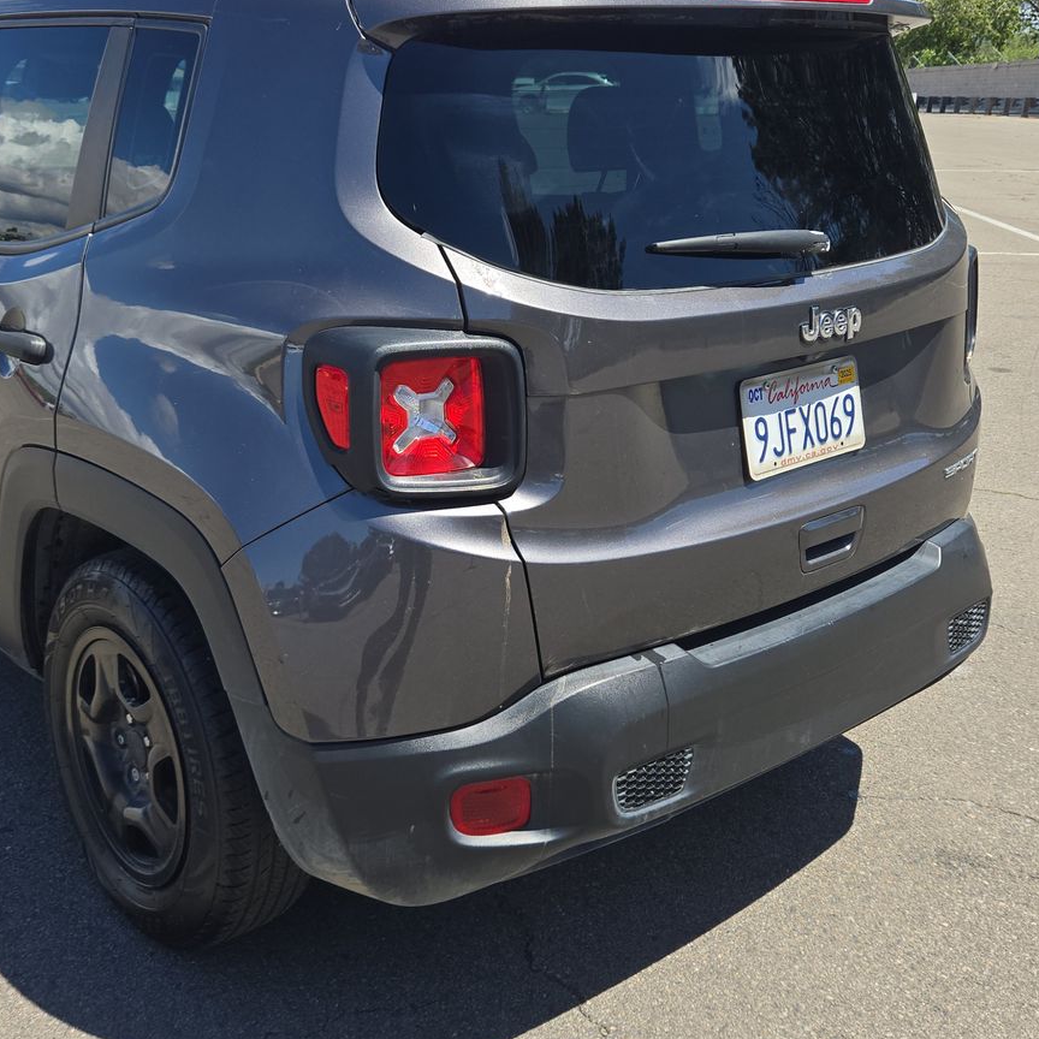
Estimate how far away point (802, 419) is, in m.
1.978
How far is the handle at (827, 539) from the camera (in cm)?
198.6
